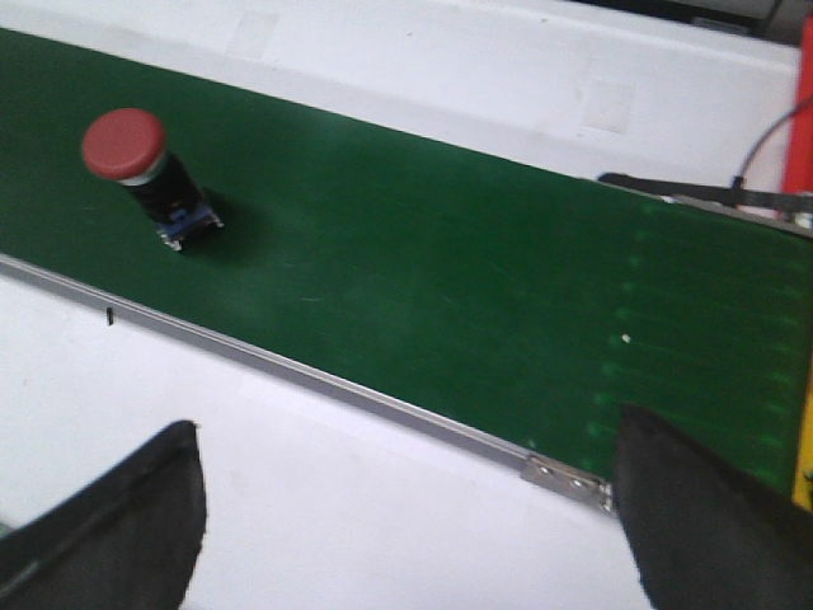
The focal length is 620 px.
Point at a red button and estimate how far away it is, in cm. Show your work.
Location: (122, 142)
Edge pixels: (83, 144), (164, 144)
Span in the image = 164 - 83 = 81 px
Real span ~ 3.5 cm
Distance from the camera = focal length * real span / span in the image = 620 * 3.5 / 81 = 26.8 cm
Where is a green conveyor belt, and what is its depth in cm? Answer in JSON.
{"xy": [517, 299], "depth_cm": 31.8}
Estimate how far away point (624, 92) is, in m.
0.44
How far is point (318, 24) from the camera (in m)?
0.49
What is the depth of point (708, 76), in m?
0.44
